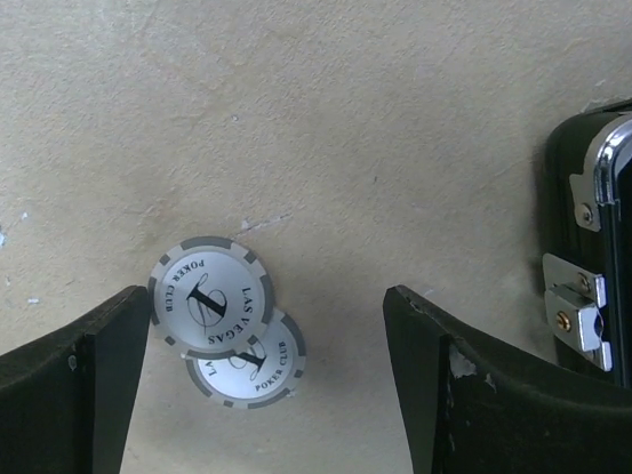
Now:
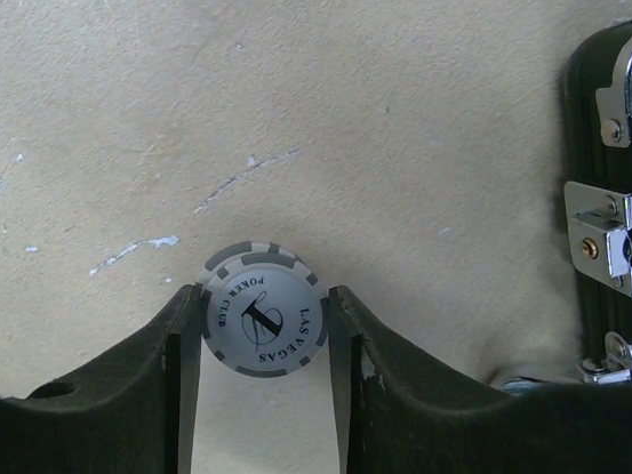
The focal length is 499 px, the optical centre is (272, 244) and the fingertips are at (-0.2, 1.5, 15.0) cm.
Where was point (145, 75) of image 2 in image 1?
[146, 143]
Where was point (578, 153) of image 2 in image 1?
[555, 227]
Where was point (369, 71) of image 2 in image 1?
[358, 143]
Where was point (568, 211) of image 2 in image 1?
[546, 282]
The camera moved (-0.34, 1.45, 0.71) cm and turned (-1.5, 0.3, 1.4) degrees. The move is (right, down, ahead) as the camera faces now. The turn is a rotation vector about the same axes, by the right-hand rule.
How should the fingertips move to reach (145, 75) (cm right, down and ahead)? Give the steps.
Same point in image 1: (146, 143)
Lens distortion: small
Without the rotation = (146, 143) rotated by (1.5, -0.3, -1.4) degrees = (140, 132)
Shift in y = 132 - 75 = 57 px
Pixels from centre = 132 - 244 = -112 px
Depth = (focal length · move down - pixels from centre · move ahead) / shift = (499 · 1.45 - (-112) · 0.71) / 57 = (723.55 - (-79.52)) / 57 = 803.07 / 57 = 14.1 cm
Right of the camera = (x - centre x) · depth / focal length = (145 - 272) · 14.1 / 499 = -3.6 cm
Down from the camera = (y - centre y) · depth / focal length = (75 - 244) · 14.1 / 499 = -4.8 cm
Offset = (right, down, depth) - fingertips = (-3.6, -4.8, 14.1) - (-0.2, 1.5, 15.0) = (-3.4, -6.3, -0.9) cm
Between the fingers? no
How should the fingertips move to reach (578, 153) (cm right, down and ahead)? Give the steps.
Same point in image 1: (555, 227)
Lens distortion: small
Without the rotation = (555, 227) rotated by (1.5, -0.3, -1.4) degrees = (551, 207)
Shift in y = 207 - 153 = 54 px
Pixels from centre = 207 - 244 = -37 px
Depth = (focal length · move down - pixels from centre · move ahead) / shift = (499 · 1.45 - (-37) · 0.71) / 54 = (723.55 - (-26.27)) / 54 = 749.82 / 54 = 13.9 cm
Right of the camera ≈ 8.7 cm
Down from the camera ≈ -2.6 cm
Offset = (right, down, depth) - fingertips = (8.7, -2.6, 13.9) - (-0.2, 1.5, 15.0) = (8.9, -4.1, -1.1) cm
Between the fingers? no
